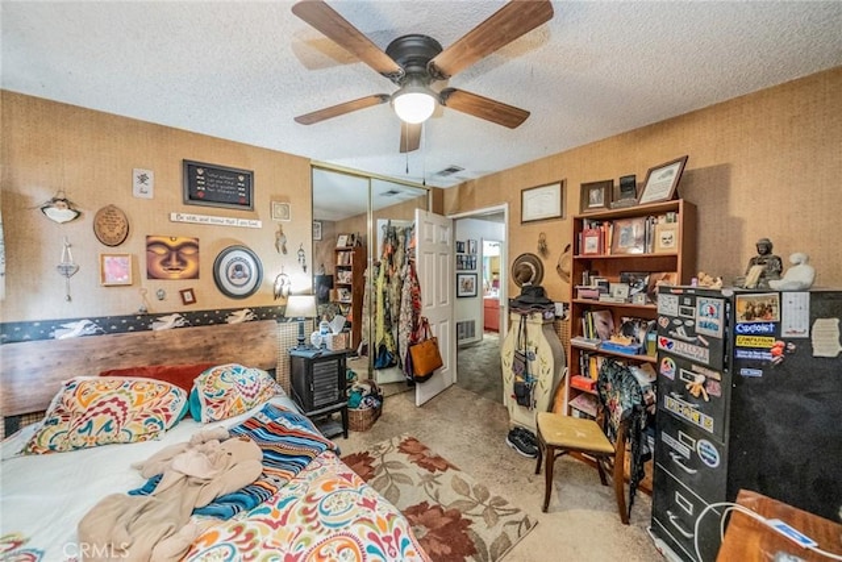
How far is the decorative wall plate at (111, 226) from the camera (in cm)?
211.3
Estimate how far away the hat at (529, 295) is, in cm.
284.8
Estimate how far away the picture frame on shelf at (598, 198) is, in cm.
256.2
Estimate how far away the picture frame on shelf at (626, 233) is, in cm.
231.1
